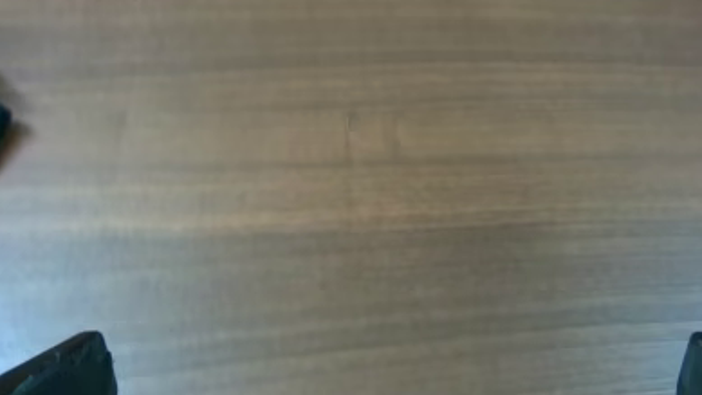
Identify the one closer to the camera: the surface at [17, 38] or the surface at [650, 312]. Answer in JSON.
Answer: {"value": "surface at [650, 312]"}
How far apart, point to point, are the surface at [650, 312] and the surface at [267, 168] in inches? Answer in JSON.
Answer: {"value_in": 11.3}
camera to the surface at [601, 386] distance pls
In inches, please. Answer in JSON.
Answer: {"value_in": 14.5}
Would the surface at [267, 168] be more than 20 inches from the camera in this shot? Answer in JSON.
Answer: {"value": false}
